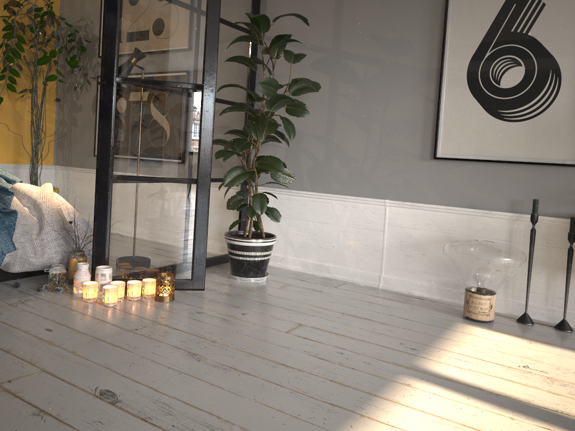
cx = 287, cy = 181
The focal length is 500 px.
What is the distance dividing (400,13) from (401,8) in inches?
1.3

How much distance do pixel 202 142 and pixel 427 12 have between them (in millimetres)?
1660

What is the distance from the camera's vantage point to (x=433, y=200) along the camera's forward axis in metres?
3.17

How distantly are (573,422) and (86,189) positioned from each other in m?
4.65

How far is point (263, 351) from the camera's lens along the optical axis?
83.4 inches

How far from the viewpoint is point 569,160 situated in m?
2.74

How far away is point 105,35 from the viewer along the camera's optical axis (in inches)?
109

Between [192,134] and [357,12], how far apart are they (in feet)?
4.87

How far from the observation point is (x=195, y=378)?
1827 millimetres

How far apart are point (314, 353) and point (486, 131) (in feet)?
5.64

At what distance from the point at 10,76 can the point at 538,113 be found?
4.74 meters

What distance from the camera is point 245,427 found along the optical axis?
1520 mm

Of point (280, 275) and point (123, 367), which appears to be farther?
point (280, 275)

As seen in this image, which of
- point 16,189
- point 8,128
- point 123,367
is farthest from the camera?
point 8,128

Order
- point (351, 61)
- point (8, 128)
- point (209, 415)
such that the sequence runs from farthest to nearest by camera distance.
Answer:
point (8, 128)
point (351, 61)
point (209, 415)

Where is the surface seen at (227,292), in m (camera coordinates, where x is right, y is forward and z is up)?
(-0.36, 2.99, -0.67)

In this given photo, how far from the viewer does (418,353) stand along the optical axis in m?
2.21

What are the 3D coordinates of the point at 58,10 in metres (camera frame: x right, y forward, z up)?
(-2.45, 5.31, 1.83)

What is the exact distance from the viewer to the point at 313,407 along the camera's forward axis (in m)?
1.67

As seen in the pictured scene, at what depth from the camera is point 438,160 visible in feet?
10.4

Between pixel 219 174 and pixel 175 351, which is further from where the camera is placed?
pixel 219 174

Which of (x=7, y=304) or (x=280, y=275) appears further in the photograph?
(x=280, y=275)

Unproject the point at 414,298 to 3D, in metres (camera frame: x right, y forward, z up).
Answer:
(0.80, 3.13, -0.74)
